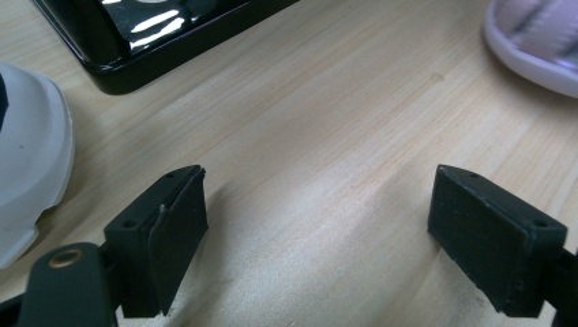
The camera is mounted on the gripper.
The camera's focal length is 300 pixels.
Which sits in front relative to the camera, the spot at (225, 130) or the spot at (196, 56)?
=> spot at (225, 130)
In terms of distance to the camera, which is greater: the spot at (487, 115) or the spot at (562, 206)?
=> spot at (487, 115)
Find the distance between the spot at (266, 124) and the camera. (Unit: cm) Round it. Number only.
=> 12
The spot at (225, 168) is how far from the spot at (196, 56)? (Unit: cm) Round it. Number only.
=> 6
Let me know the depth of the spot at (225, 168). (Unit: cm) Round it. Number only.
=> 11
